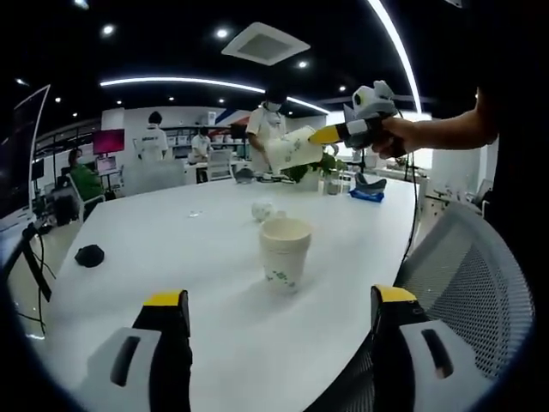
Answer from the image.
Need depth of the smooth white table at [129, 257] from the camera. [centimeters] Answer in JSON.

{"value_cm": 29.9}

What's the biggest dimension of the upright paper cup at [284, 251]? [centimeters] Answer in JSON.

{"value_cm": 9.6}

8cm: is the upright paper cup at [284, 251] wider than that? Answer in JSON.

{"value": false}

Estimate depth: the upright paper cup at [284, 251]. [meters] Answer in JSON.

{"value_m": 0.222}

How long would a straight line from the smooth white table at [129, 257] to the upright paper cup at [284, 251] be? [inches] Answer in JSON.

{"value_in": 14.3}

